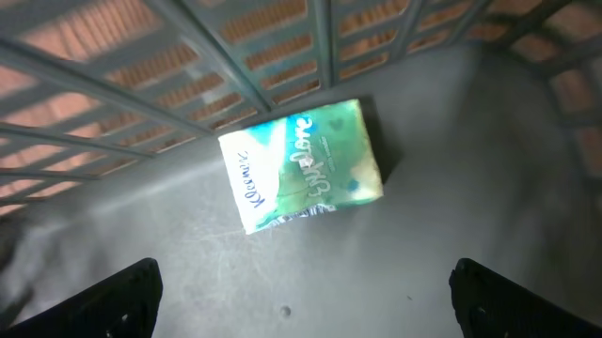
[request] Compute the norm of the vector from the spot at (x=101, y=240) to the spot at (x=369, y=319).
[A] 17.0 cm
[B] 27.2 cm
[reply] A
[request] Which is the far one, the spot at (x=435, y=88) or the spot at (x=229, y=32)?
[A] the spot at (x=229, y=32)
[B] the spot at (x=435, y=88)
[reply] B
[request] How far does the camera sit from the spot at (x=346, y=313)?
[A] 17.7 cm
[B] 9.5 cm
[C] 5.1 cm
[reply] A
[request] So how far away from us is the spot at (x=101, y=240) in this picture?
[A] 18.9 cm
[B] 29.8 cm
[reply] A
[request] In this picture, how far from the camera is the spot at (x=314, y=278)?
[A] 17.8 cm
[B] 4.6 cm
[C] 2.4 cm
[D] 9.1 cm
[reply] A
